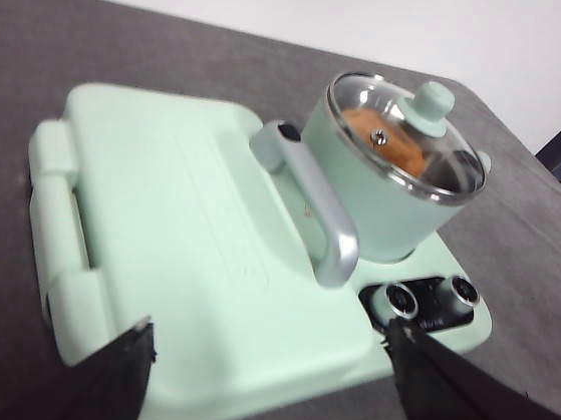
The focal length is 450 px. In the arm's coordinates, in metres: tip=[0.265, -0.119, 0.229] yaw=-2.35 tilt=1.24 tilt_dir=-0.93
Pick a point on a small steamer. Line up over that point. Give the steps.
Small steamer: pixel (374, 197)
Going straight down, the gripper lands: below the image
Gap right in the image ≈ 0.118 m
Gap up in the image ≈ 0.205 m
Image right, in the arm's axes = (cos(yaw), sin(yaw)) = (cos(-2.35), sin(-2.35)) = (-0.703, -0.711)
Image up, in the arm's axes = (-sin(yaw), cos(yaw)) = (0.711, -0.703)
Move = gap right · image right + gap up · image up = 0.118 · (-0.703, -0.711) + 0.205 · (0.711, -0.703) = (0.063, -0.228) m
Goal = tip + move = (0.265, -0.119) + (0.063, -0.228) = (0.328, -0.347) m
Length of the move = √(0.063² + (-0.228)²) = 0.237 m
Lined up before moving (within 0.02 m)? 0.237 ≥ 0.02, so no
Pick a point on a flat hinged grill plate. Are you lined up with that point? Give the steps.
Flat hinged grill plate: pixel (175, 244)
Going straight down, the gripper lands: below the image
Gap right in the image ≈ -0.020 m
Gap up in the image ≈ 0.129 m
Image right, in the arm's axes = (cos(yaw), sin(yaw)) = (cos(-2.35), sin(-2.35)) = (-0.703, -0.711)
Image up, in the arm's axes = (-sin(yaw), cos(yaw)) = (0.711, -0.703)
Move = gap right · image right + gap up · image up = -0.020 · (-0.703, -0.711) + 0.129 · (0.711, -0.703) = (0.106, -0.076) m
Goal = tip + move = (0.265, -0.119) + (0.106, -0.076) = (0.371, -0.195) m
Length of the move = √(0.106² + (-0.076)²) = 0.130 m
Lined up (within 0.02 m)? 0.130 ≥ 0.02, so no
